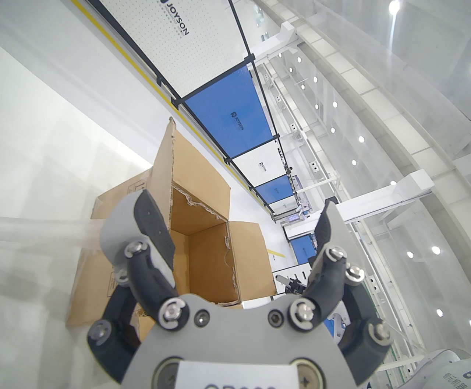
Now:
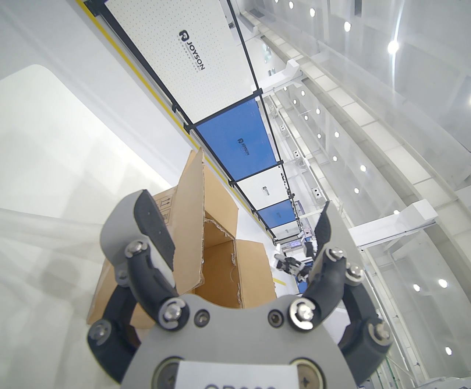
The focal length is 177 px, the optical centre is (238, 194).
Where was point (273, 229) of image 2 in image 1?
[271, 204]
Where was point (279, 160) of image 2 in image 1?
[275, 134]
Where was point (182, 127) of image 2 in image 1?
[170, 102]
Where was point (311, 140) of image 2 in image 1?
[308, 111]
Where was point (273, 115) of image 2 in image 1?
[268, 85]
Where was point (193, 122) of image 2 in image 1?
[181, 96]
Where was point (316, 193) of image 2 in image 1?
[314, 166]
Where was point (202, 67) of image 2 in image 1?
[186, 32]
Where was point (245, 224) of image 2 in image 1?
[242, 201]
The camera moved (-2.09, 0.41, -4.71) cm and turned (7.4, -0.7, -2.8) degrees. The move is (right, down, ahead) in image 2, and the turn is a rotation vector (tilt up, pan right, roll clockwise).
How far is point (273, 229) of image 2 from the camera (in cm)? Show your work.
Match in image 1: (271, 204)
Lens distortion: small
With the camera's turn undone = (271, 204) rotated by (-7.4, 0.7, 2.8) degrees = (273, 229)
Disparity in x = 273 - 273 = 0 px, too small to triangulate
Estimated depth ≈ 556.0 cm
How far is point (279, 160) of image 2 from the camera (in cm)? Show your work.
Match in image 1: (275, 134)
Lens distortion: small
With the camera's turn undone = (275, 134) rotated by (-7.4, 0.7, 2.8) degrees = (278, 160)
Disparity in x = 278 - 279 = -1 px, too small to triangulate
Estimated depth ≈ 336.3 cm
